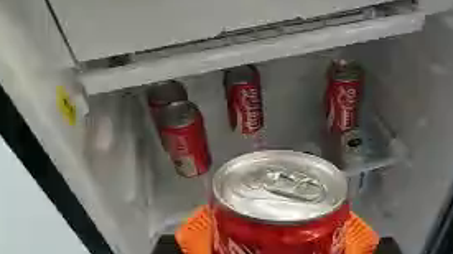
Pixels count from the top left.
Q1. Give me the depth of the red drink can near (180, 122).
A1. 0.528m

Q2. How far should the jaws open to grab the red drink can near (180, 122)?
A2. 0.056m

Q3. How long is the red drink can near (180, 122)?
A3. 0.112m

